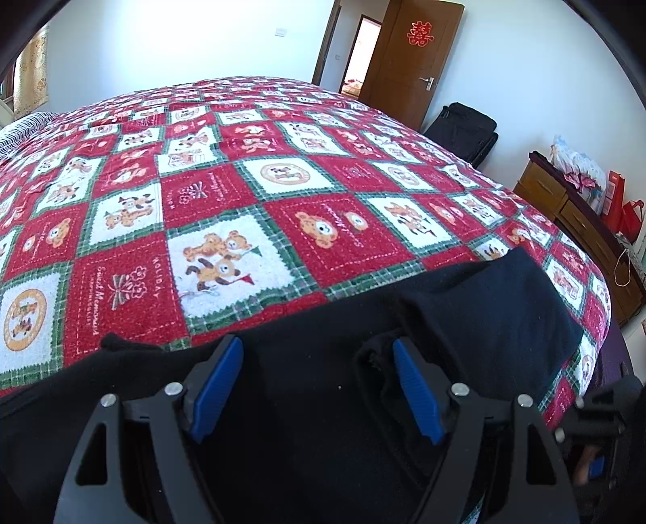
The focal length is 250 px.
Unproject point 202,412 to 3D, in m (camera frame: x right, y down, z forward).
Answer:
(-0.036, 0.044, 0.064)

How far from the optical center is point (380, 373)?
0.12 meters

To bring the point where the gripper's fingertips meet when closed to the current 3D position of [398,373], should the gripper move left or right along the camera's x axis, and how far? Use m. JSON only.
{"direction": "right", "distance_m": 0.039}

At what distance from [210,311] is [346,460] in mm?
102

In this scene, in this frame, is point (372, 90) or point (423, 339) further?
point (372, 90)

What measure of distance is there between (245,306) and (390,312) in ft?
0.28

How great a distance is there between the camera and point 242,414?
3.74 inches

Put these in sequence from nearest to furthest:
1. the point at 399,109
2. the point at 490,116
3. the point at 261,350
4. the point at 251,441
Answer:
the point at 251,441 < the point at 261,350 < the point at 490,116 < the point at 399,109

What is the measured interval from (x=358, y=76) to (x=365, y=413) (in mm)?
4746

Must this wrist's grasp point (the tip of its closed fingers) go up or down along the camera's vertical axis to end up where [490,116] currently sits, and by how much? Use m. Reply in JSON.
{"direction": "up", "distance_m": 1.336}

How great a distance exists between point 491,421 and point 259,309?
0.392ft

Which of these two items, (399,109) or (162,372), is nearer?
(162,372)

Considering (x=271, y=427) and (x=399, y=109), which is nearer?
(x=271, y=427)

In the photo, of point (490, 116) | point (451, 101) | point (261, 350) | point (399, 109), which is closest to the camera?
point (261, 350)

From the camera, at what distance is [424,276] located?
168mm

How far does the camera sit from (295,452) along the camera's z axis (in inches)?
3.49

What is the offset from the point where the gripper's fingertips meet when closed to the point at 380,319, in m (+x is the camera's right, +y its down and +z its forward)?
(0.038, -0.008, 0.010)

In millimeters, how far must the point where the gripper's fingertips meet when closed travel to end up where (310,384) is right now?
28

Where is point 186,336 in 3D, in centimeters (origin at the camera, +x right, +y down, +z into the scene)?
(-6.6, 3.2, 11.0)

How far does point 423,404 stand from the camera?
7.2 cm

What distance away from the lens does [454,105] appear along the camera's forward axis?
155.9 cm

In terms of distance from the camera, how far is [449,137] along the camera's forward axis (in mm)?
1625

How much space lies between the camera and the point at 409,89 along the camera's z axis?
5.893 feet

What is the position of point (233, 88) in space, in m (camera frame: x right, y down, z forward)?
(-0.289, -0.655, 0.655)

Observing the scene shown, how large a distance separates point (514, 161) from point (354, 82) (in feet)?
10.86

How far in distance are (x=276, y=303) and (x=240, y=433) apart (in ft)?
0.23

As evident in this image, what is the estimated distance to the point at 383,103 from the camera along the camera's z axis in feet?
7.03
